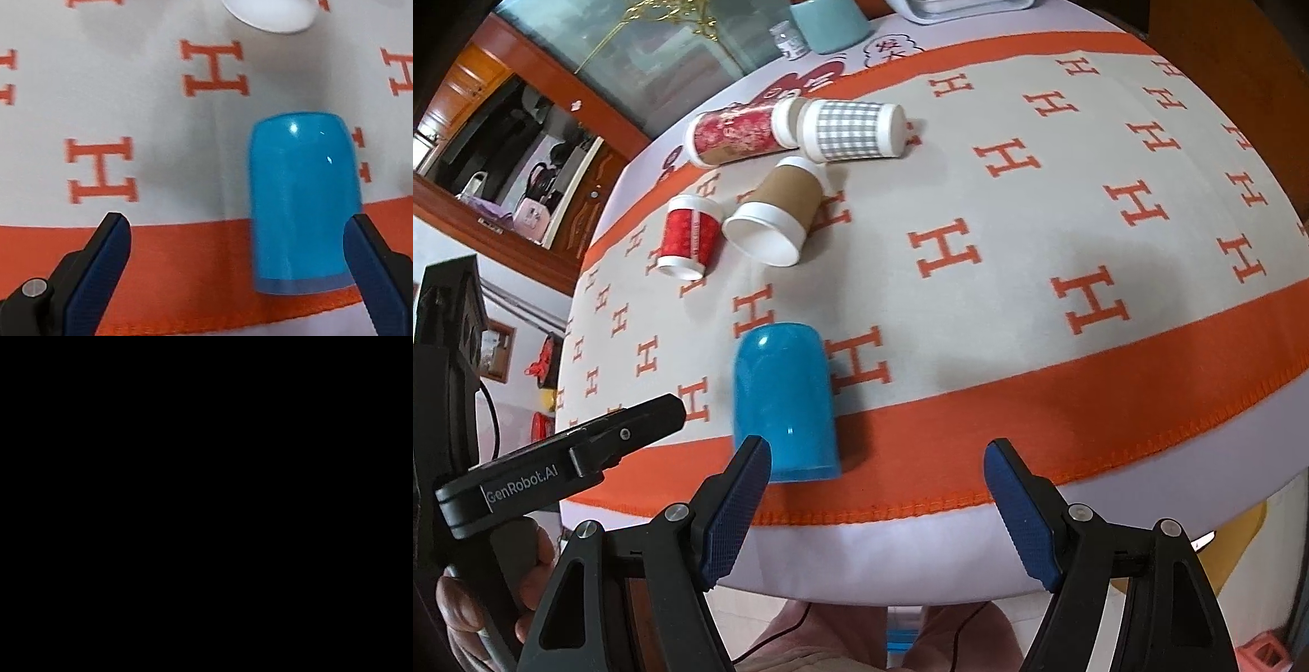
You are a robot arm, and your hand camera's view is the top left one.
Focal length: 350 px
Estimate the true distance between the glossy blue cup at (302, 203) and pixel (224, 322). ~10.7 centimetres
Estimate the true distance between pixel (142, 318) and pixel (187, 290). ~3.8 centimetres
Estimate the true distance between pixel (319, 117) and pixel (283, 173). ~4.0 centimetres
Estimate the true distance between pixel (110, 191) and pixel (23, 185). ~6.5 centimetres
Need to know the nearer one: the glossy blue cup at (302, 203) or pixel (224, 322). The glossy blue cup at (302, 203)
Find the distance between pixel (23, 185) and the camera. ~22.3 centimetres
